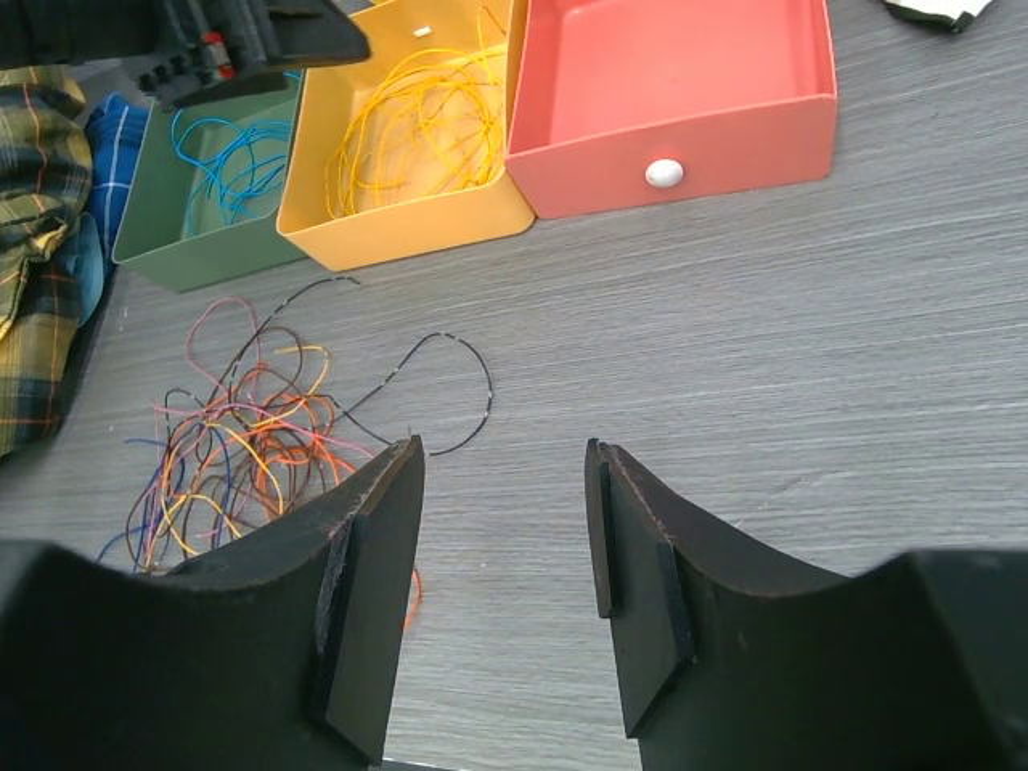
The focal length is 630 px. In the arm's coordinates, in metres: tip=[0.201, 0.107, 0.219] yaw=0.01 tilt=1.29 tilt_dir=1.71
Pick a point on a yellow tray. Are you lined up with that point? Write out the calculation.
Yellow tray: at (458, 217)
Where the gripper would land if lowered vertically: (671, 562)
Offset right in the picture ~ -0.114 m
Offset up in the picture ~ 0.223 m
Picture right, in the arm's axes = (cos(yaw), sin(yaw)) = (cos(0.01), sin(0.01)) = (1.000, 0.010)
Picture up, in the arm's axes = (-sin(yaw), cos(yaw)) = (-0.010, 1.000)
Move = offset right * picture right + offset up * picture up = -0.114 * (1.000, 0.010) + 0.223 * (-0.010, 1.000) = (-0.116, 0.222) m
Target = tip + move = (0.201, 0.107) + (-0.116, 0.222) = (0.085, 0.329) m
Length of the move = sqrt((-0.116)**2 + 0.222**2) = 0.250 m
Lined up (within 0.02 m)? 0.250 >= 0.02, so no
